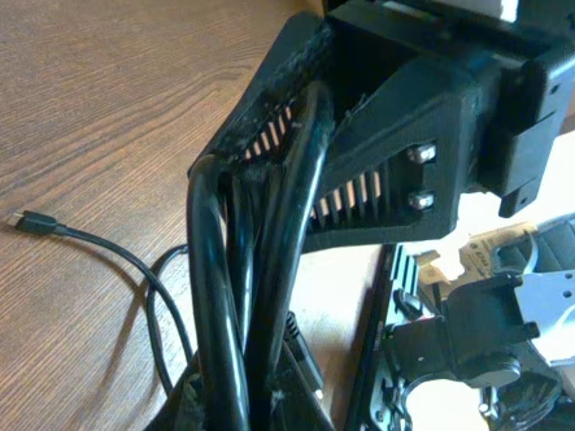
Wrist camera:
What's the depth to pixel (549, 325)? Approx. 36.4 cm.
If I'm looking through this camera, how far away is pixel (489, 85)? Approx. 12.4 cm.
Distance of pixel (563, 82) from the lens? Approx. 12.3 cm.
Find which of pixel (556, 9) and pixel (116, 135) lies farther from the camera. Pixel (116, 135).
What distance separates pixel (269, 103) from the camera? Approx. 14.8 cm.
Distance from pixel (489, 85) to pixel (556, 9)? Approx. 5.9 cm.
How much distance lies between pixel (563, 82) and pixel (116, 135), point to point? Approx. 30.4 cm.
